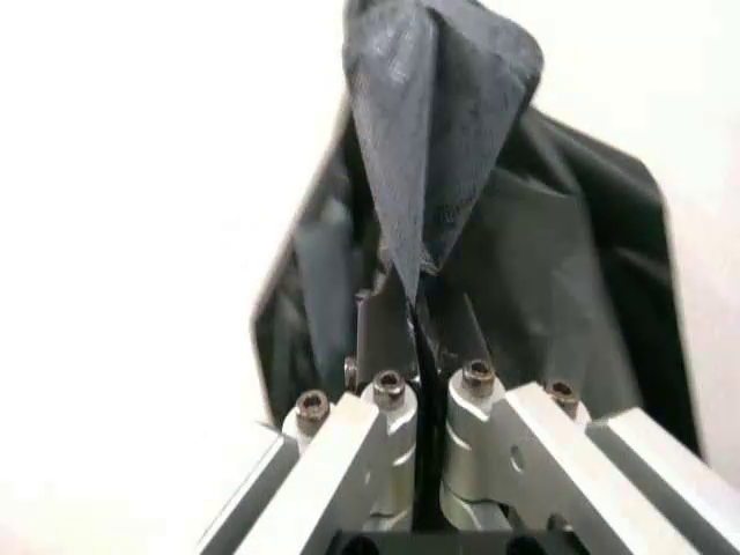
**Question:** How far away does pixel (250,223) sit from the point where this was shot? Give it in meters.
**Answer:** 0.341 m

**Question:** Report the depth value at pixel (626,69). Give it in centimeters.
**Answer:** 23.2 cm

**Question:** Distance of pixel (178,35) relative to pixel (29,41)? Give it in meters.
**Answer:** 0.207 m

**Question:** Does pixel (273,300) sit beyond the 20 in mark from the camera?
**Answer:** No

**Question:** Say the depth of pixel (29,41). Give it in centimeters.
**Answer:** 40.9 cm

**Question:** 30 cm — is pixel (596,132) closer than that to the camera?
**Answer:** Yes

